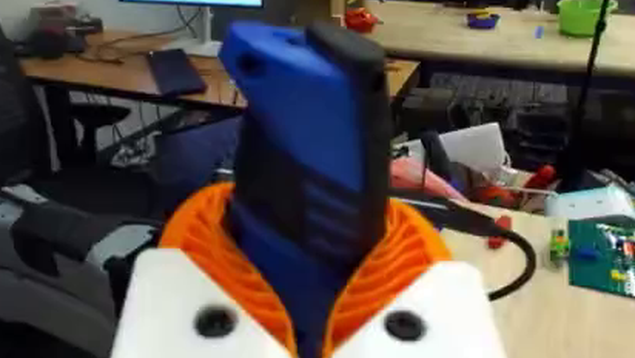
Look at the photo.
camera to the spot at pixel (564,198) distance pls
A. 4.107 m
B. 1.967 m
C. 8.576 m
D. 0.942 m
D.

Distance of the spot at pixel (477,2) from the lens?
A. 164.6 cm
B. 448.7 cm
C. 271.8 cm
C.

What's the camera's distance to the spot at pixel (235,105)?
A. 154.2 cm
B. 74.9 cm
A.

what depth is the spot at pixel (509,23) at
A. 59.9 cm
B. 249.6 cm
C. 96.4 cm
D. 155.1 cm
B.

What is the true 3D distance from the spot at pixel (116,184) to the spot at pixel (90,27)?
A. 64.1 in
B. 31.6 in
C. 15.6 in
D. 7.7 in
B.

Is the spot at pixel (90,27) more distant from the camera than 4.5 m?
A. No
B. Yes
A.

